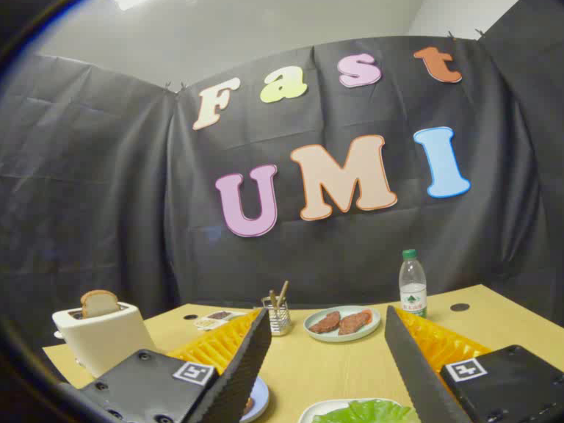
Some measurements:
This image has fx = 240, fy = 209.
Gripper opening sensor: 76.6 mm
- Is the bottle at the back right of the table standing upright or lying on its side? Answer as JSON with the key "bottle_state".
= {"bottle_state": "upright"}
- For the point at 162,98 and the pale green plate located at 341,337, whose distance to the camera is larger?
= point at 162,98
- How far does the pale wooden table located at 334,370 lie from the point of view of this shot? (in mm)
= 384
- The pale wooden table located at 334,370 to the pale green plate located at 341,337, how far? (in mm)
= 115
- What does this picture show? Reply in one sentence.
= A two-fingered gripper reaches over a wooden table set with food and tableware, in front of a dark curtain decorated with colourful letters.
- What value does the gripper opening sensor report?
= 76.6 mm
